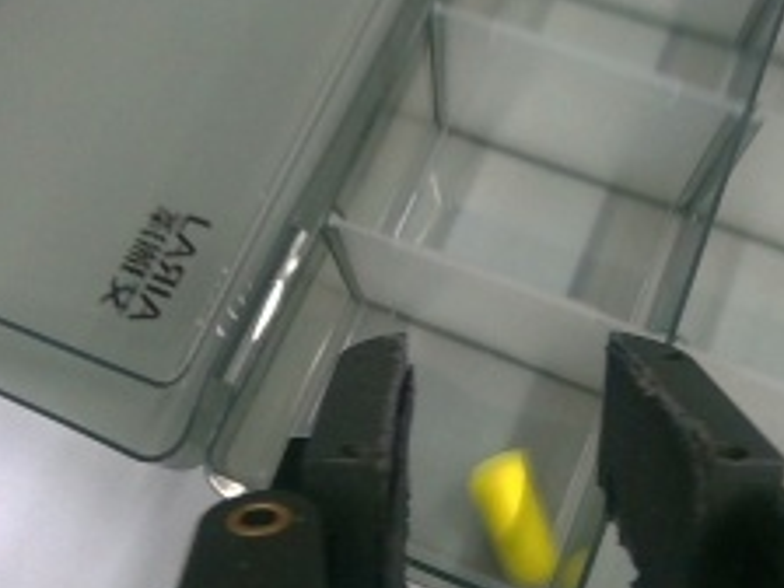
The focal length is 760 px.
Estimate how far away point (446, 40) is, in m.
0.155
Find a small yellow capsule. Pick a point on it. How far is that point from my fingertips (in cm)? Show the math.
Where the fingertips would meet: pixel (505, 400), depth ≈ 11.4 cm
Small yellow capsule: pixel (512, 519), depth ≈ 14.6 cm
Ahead = object depth - fingertip depth = 14.6 - 11.4 = 3.2 cm
Right of the fingertips ≈ 0.4 cm
Down from the fingertips ≈ 2.5 cm
Straight-line distance = sqrt(ahead^2 + right^2 + down^2) = sqrt(3.2^2 + 0.4^2 + 2.5^2) = 4.1 cm
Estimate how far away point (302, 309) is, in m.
0.171
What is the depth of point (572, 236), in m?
0.178
